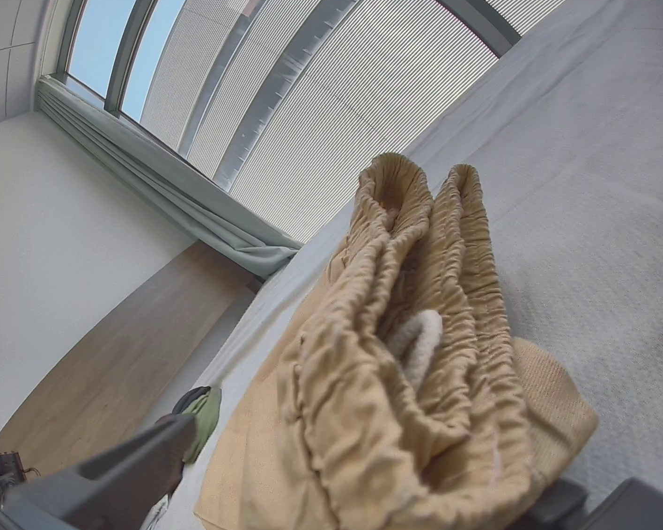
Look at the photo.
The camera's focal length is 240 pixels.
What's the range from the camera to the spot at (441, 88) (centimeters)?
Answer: Somewhere near 82.0 cm.
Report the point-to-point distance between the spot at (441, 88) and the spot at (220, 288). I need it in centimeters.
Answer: Roughly 134.1 cm in a straight line.
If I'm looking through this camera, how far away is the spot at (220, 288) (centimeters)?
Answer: Somewhere near 116.0 cm.
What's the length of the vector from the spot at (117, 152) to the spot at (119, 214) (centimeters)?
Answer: Looks like 37.9 cm.
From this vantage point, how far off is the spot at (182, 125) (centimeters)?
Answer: Around 105.6 cm.
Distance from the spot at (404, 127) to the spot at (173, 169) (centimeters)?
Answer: It's about 110.3 cm.
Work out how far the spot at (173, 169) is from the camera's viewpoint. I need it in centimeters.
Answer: That's 105.9 cm.
